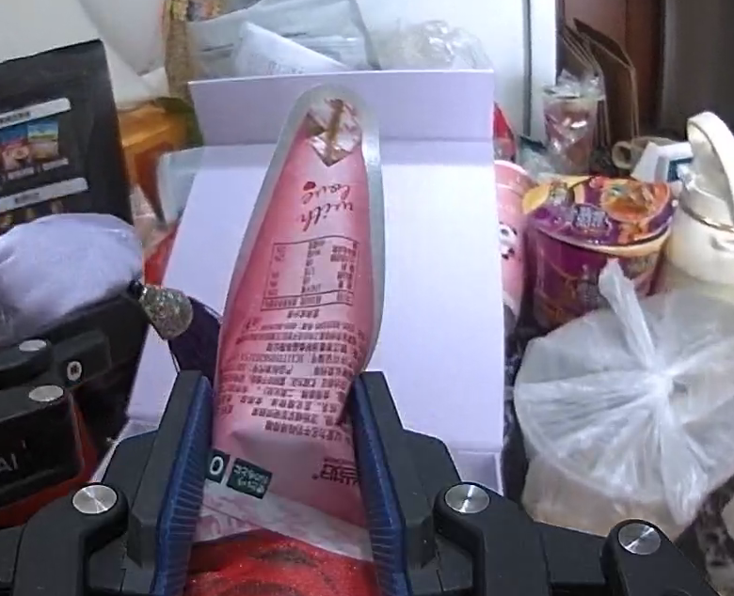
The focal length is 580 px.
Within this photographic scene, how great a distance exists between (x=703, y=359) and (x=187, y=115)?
52.6 cm

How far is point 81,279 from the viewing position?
0.492 feet

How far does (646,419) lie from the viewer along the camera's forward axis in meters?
0.264

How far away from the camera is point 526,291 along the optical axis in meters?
0.485

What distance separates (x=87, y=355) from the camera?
13.4cm

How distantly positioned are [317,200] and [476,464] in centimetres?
21.6

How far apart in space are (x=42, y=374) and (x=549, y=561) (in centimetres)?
10.7

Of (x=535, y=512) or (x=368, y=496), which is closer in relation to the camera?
(x=368, y=496)

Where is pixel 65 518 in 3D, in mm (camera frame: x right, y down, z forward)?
(-42, 33, 72)

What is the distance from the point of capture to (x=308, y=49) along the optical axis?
0.500 meters

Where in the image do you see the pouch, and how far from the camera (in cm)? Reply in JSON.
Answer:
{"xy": [47, 270], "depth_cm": 14.8}

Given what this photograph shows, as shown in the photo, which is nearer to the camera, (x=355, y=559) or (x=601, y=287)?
(x=355, y=559)

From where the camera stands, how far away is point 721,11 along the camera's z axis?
2.393m

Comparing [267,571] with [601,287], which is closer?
[267,571]

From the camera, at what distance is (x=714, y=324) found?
28.5cm

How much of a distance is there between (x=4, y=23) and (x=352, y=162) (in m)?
0.523

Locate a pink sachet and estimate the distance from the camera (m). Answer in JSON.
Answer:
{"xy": [308, 289], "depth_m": 0.133}

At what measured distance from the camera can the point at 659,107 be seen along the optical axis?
3329mm

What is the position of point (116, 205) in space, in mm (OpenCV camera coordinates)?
(-166, -60, 355)
